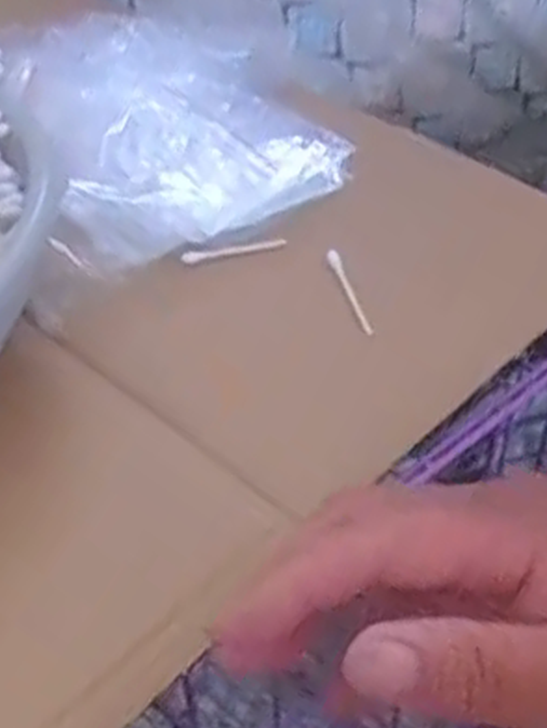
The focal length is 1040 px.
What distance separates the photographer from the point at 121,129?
0.456 m

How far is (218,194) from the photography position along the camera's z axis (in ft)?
1.420

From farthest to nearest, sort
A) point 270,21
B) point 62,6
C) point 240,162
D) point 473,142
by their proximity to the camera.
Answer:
point 473,142
point 270,21
point 62,6
point 240,162

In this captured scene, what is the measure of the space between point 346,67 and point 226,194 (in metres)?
0.454

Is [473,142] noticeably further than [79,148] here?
Yes

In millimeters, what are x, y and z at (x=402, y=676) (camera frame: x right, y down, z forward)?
(30, 71, 232)

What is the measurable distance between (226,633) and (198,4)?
24.79 inches

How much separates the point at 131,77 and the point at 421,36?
426mm

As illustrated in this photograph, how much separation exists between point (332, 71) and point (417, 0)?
8.2 cm

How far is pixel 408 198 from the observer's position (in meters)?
0.450

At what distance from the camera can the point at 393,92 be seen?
873 mm

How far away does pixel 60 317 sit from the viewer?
1.353ft

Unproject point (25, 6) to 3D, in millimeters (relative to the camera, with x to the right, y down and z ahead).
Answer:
(-159, -226, 683)

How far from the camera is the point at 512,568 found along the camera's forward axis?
23.9cm

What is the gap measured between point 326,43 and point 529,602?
0.663 m

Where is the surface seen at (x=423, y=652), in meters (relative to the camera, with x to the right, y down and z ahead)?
(0.034, 0.066, 0.233)

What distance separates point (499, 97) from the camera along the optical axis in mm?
911

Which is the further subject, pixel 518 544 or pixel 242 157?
pixel 242 157

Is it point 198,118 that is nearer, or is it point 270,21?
point 198,118

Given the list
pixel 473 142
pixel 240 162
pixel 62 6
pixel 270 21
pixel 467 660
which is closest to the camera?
pixel 467 660

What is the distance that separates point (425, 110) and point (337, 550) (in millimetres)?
705

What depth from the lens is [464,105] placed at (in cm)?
90.2

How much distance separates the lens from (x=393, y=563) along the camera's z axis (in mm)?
243
